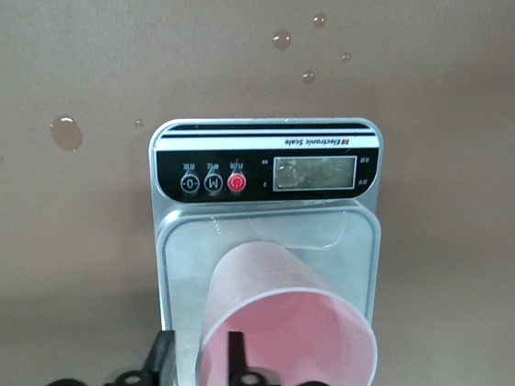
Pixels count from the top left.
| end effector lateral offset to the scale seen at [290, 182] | 54 millimeters to the right |
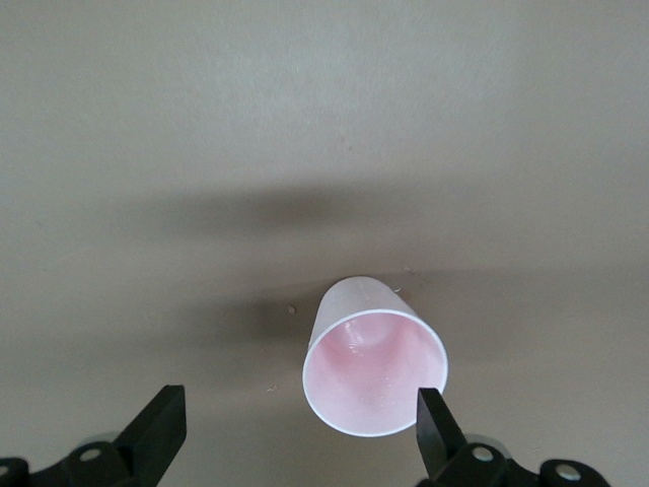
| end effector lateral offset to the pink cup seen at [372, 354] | 42 millimeters to the right |
